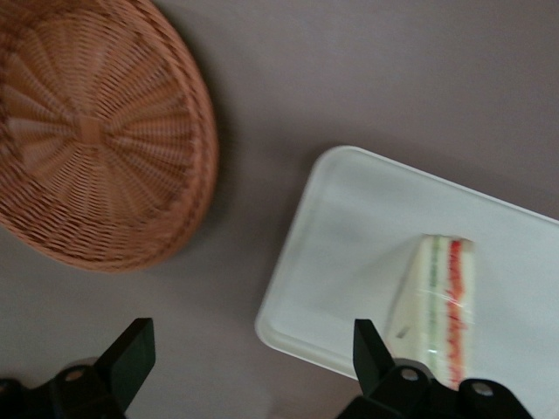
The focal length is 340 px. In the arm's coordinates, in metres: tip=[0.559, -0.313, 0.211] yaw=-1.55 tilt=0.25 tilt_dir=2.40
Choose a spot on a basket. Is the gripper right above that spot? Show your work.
Basket: pixel (109, 140)
Where the gripper would land: (302, 198)
Gap right in the image ≈ -0.203 m
Gap up in the image ≈ 0.060 m
Image right, in the arm's axes = (cos(yaw), sin(yaw)) = (cos(-1.55), sin(-1.55)) = (0.021, -1.000)
Image up, in the arm's axes = (-sin(yaw), cos(yaw)) = (1.000, 0.021)
Move = gap right · image right + gap up · image up = -0.203 · (0.021, -1.000) + 0.060 · (1.000, 0.021) = (0.056, 0.204) m
Goal = tip + move = (0.559, -0.313) + (0.056, 0.204) = (0.615, -0.109) m
Length of the move = √(0.056² + 0.204²) = 0.212 m
Lined up (within 0.02 m)? 0.212 ≥ 0.02, so no
